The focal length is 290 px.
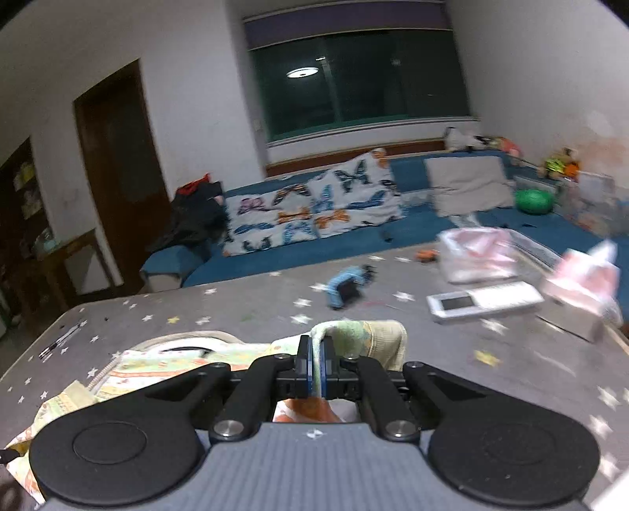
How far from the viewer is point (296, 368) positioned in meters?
0.10

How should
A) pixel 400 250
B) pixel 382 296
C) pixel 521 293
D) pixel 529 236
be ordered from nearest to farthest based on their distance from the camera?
pixel 521 293
pixel 382 296
pixel 400 250
pixel 529 236

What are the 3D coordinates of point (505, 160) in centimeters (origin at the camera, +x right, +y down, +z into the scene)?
(142.7, -83.7, 172.5)

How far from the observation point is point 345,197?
6.014ft

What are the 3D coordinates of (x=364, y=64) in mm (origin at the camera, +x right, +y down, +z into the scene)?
(481, -2000, 2265)

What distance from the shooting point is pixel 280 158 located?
2.45m

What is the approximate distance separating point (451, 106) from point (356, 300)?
2.89 meters

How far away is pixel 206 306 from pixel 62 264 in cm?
313.9

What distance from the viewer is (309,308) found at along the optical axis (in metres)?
0.43

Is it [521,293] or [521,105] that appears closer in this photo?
[521,293]

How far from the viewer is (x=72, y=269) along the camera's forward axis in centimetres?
238.8

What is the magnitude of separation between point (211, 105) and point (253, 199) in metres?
0.85

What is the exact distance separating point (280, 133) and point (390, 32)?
61.75 inches

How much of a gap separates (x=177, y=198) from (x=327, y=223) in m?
1.05

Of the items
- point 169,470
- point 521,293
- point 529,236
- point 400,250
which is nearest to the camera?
point 169,470

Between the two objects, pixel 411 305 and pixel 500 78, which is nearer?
pixel 411 305

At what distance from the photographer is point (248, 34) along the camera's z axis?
207.4 cm

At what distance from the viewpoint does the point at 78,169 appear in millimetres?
1996

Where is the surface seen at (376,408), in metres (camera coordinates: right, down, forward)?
(0.015, 0.033, 0.064)

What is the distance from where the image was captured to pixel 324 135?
236.8 centimetres

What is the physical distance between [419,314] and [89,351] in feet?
1.91

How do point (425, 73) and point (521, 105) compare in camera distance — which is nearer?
point (521, 105)

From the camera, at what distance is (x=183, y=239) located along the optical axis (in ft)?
5.15
